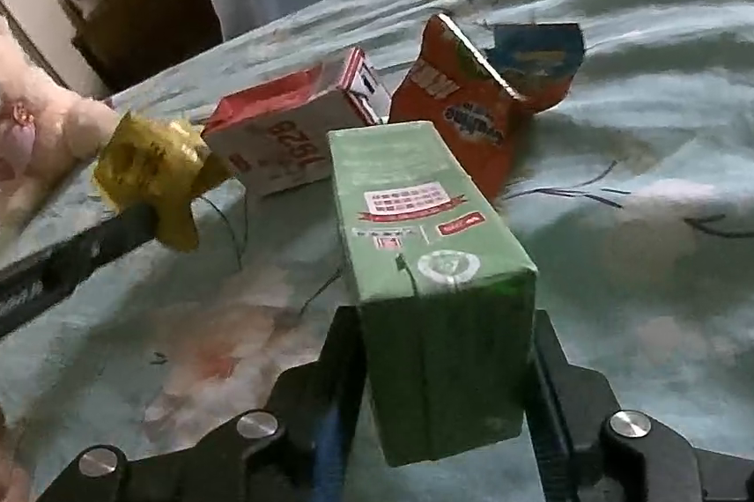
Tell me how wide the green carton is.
Roughly 3.1cm
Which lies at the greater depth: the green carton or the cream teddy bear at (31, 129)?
The cream teddy bear
